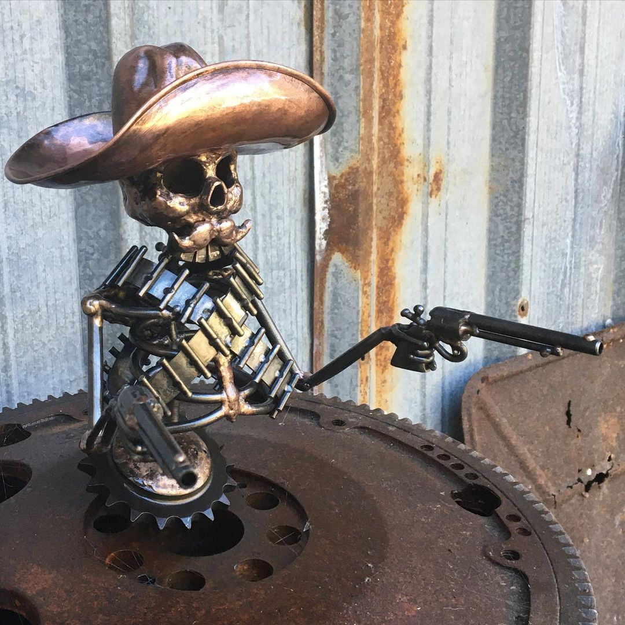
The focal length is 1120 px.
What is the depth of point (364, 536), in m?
0.57
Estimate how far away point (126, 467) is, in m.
0.57
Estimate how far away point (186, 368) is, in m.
0.56
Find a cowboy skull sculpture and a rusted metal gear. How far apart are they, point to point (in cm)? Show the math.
Cowboy skull sculpture: pixel (194, 271), depth ≈ 57.2 cm
Rusted metal gear: pixel (162, 489), depth ≈ 56.2 cm
Offset across the image ≈ 11.1 cm
Depth offset = 57.2 - 56.2 = 1.0 cm
Distance = √(offset across the image² + depth offset²) = √(11.1² + 1.0²) = 11.1 cm
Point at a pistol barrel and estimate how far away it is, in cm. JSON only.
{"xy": [529, 335], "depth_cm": 54.0}
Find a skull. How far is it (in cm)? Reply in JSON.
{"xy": [189, 200], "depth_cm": 53.4}
